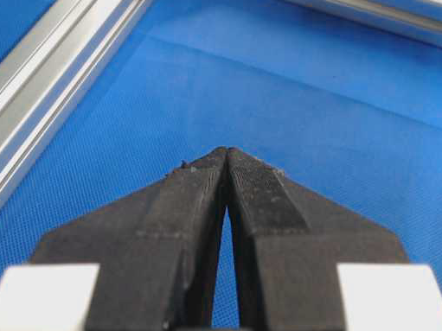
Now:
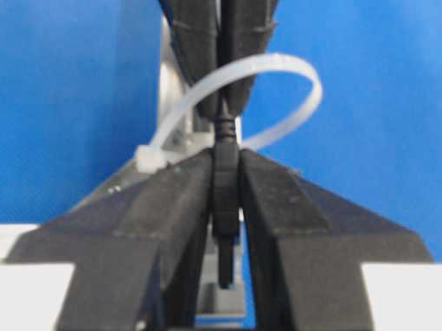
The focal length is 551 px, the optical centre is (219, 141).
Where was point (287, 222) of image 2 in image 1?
on the gripper
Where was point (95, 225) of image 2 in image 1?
on the gripper
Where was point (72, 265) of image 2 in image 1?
on the gripper
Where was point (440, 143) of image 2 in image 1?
out of view
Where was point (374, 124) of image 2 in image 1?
out of view
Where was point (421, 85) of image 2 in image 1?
out of view
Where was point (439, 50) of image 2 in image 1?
out of view
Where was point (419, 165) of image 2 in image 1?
out of view
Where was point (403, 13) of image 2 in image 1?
out of view
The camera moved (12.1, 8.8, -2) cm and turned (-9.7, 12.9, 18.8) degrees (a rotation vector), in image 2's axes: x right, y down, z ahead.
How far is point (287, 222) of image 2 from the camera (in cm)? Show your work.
Same point in image 1: it moves with the camera, so can't triangulate
Depth by eye ≈ 8.1 cm
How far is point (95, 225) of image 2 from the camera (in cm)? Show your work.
Same point in image 1: it moves with the camera, so can't triangulate
Depth by eye ≈ 7.9 cm
